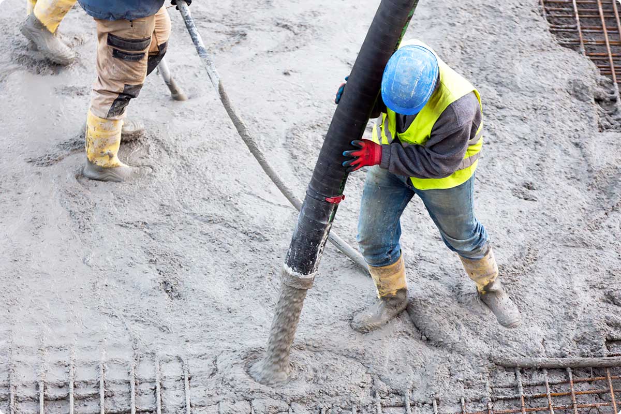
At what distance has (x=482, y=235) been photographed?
6309 millimetres

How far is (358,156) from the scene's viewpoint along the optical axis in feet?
16.6

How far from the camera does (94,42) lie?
9859 millimetres

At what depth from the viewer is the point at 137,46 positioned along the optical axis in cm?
727

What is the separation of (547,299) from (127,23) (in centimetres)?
279

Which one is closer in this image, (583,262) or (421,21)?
(583,262)

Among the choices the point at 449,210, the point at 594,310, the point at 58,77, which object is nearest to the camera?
the point at 449,210

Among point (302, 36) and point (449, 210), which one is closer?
point (449, 210)

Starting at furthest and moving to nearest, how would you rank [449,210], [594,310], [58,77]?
1. [58,77]
2. [594,310]
3. [449,210]

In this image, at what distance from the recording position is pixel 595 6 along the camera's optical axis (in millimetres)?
11406

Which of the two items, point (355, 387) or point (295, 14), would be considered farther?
point (295, 14)

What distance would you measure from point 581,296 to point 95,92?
3054mm

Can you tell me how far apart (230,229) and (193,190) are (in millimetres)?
540

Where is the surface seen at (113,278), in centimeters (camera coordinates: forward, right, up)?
(694, -106, -39)

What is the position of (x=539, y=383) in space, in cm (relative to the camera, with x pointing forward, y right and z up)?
(657, 117, -90)

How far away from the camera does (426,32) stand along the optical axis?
10.6m

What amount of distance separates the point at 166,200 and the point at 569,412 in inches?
111

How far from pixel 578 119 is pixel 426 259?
8.44ft

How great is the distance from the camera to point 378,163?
17.2ft

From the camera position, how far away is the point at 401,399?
6.29 meters

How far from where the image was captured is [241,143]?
863cm

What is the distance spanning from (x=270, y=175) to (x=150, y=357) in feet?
4.29

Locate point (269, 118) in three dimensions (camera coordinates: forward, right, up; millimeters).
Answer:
(8961, -287, 616)
